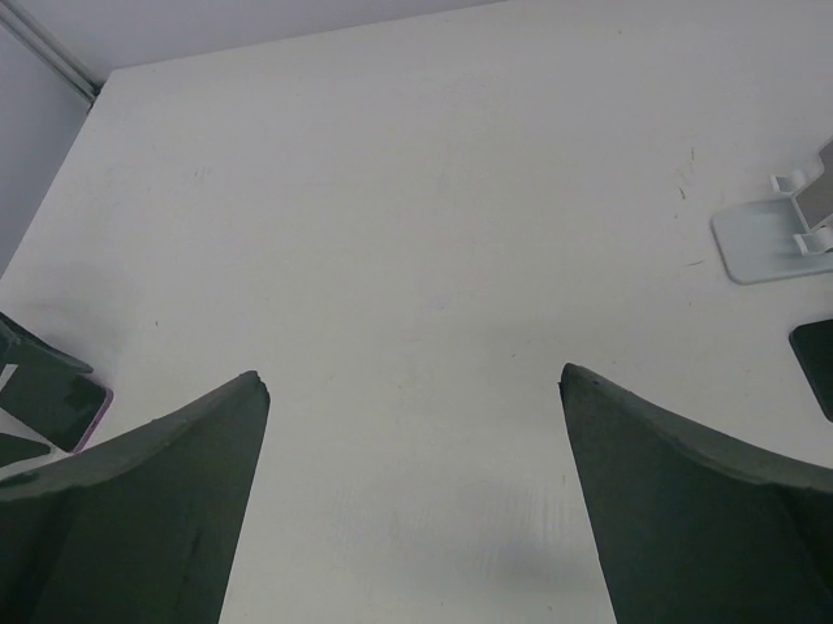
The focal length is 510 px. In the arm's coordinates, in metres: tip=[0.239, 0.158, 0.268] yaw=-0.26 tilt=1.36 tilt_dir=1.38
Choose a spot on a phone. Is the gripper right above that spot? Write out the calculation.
Phone: pixel (811, 341)
Where the gripper would land: (521, 495)
Gap right in the picture ≈ 0.211 m
Gap up in the picture ≈ 0.093 m
Picture right, in the arm's axes = (cos(yaw), sin(yaw)) = (cos(-0.26), sin(-0.26)) = (0.966, -0.257)
Picture up, in the arm's axes = (-sin(yaw), cos(yaw)) = (0.257, 0.966)
Move = gap right × picture right + gap up × picture up = 0.211 × (0.966, -0.257) + 0.093 × (0.257, 0.966) = (0.228, 0.036) m
Goal = tip + move = (0.239, 0.158) + (0.228, 0.036) = (0.467, 0.194) m
Distance to move = √(0.228² + 0.036²) = 0.231 m
Lined up (within 0.02 m)? 0.231 ≥ 0.02, so no
